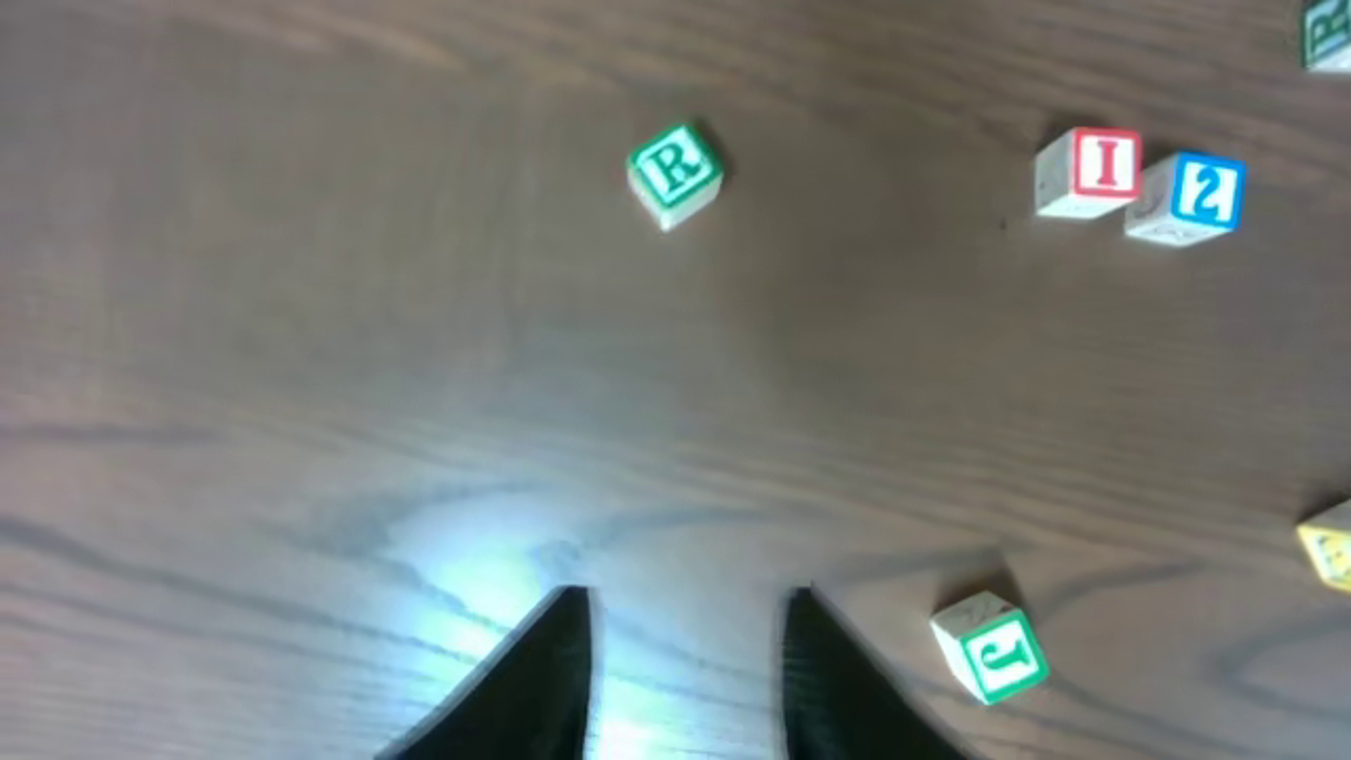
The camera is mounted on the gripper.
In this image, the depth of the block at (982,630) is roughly 28 centimetres.
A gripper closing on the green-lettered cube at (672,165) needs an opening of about 4 centimetres.
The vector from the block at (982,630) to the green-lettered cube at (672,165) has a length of 23 centimetres.
